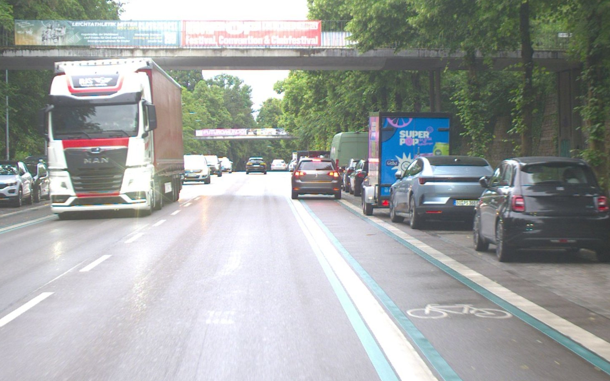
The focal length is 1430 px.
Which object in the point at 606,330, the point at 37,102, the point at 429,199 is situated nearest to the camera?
the point at 606,330

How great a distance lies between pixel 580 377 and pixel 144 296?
642 cm

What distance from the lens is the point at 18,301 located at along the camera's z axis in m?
15.0

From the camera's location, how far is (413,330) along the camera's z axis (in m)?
12.7

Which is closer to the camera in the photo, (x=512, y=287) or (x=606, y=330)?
(x=606, y=330)

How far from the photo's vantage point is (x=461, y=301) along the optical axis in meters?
15.4

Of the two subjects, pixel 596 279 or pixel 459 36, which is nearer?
pixel 596 279

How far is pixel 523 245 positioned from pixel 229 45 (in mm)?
32066

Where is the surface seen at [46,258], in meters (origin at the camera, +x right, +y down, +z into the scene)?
(-3.81, 1.00, 20.98)

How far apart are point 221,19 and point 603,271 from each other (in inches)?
1316

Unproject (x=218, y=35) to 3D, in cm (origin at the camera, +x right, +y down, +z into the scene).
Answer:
(-311, -554, 5140)

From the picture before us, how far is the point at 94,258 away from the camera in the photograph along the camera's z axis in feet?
68.1

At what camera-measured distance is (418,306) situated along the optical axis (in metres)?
14.6

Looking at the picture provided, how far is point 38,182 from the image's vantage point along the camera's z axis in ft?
159

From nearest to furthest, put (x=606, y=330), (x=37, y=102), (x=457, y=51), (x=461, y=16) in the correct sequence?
1. (x=606, y=330)
2. (x=461, y=16)
3. (x=457, y=51)
4. (x=37, y=102)

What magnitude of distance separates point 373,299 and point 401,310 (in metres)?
1.13

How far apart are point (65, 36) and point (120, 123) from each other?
563 inches

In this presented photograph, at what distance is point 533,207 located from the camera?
2035cm

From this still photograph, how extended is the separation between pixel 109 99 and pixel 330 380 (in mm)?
26955

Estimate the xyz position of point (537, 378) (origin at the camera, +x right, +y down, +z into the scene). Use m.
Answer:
(1.61, 1.29, 9.96)

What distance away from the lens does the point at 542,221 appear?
20270mm

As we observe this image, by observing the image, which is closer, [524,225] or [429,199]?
[524,225]

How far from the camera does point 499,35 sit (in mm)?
44007
